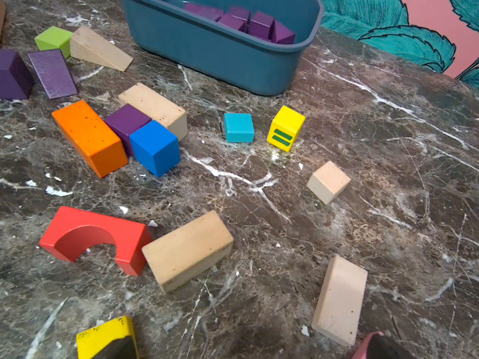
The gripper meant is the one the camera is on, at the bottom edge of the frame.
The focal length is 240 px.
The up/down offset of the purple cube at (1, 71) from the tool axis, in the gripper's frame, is 9.9 centimetres up.
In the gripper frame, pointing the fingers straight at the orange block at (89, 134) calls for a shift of 13.7 centimetres left and 5.3 centimetres up.
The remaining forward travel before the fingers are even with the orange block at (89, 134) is 14.9 centimetres.
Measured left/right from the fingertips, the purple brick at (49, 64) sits 20.7 centimetres left.
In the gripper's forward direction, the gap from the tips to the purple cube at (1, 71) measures 19.1 centimetres.
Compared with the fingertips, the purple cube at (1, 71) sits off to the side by 23.2 centimetres left.
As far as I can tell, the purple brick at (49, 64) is 24.7 centimetres from the camera.
